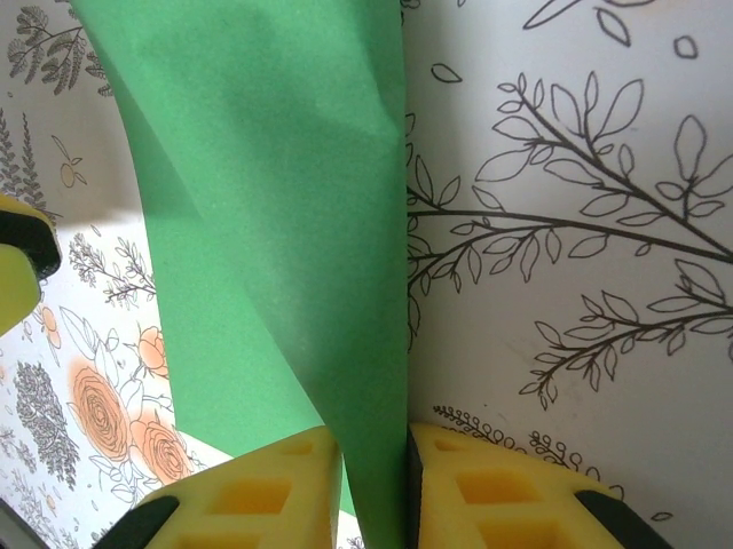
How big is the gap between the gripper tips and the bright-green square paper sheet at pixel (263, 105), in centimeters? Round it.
About 7 cm straight-line.
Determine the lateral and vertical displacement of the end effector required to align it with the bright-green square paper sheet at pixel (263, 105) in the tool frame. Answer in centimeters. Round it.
It's 2 cm to the left and 7 cm up.
